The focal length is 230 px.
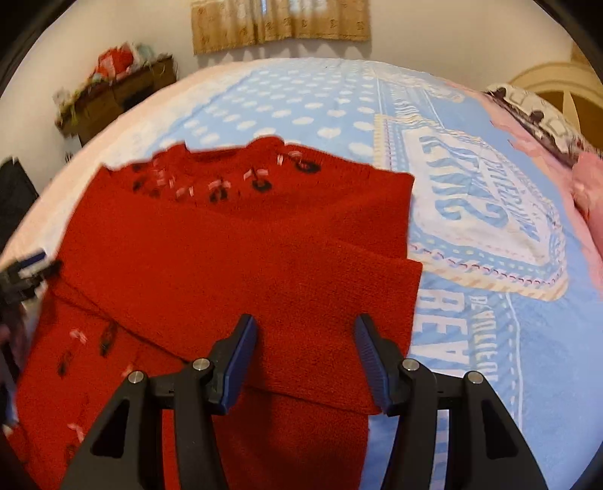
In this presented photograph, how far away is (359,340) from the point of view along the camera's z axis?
10.3 centimetres

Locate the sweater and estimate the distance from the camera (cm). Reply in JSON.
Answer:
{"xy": [245, 256], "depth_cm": 14.3}

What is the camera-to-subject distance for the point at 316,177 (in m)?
0.204

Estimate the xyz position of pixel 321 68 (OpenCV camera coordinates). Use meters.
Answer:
(0.058, -0.631, 0.570)

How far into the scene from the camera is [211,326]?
0.119 m

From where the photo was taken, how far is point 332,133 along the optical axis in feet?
0.872

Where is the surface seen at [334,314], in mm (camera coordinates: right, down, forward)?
(16, 28, 118)

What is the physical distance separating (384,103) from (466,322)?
0.409 metres

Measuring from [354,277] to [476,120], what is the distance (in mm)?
561

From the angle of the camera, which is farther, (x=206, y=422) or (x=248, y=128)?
(x=248, y=128)

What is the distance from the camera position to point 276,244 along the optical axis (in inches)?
5.71

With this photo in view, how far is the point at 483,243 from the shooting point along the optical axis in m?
0.166

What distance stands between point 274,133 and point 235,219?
17.4cm

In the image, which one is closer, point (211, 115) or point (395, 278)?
point (395, 278)

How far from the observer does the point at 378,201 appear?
0.165m

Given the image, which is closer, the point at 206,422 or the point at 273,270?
the point at 206,422

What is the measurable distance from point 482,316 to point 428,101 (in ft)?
1.663

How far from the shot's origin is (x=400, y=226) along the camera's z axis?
0.156m
